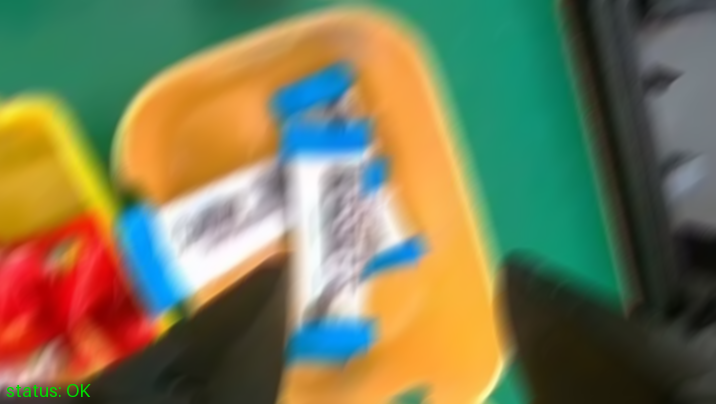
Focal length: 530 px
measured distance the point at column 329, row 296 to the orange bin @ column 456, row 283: 0.054 metres
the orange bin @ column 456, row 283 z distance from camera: 0.222 metres
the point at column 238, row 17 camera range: 0.211 metres
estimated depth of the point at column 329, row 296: 0.207 metres
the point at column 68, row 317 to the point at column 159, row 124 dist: 0.072 metres
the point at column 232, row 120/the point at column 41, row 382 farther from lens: the point at column 232, row 120
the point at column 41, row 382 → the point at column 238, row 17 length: 0.152 metres
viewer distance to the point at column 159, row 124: 0.184 metres
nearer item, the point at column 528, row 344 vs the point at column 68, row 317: the point at column 528, row 344
